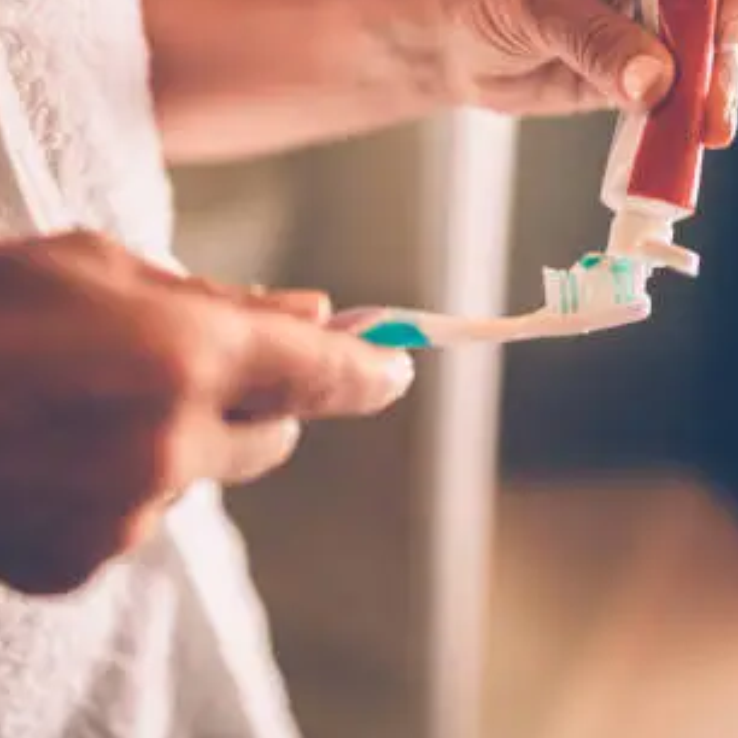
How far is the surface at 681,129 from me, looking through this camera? Approx. 44.2 cm.
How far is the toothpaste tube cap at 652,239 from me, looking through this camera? Approx. 44.1 cm.
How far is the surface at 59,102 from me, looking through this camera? Approx. 45.1 cm.
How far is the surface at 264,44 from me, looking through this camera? Approx. 56.0 cm.
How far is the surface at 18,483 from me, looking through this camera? Approx. 33.6 cm.
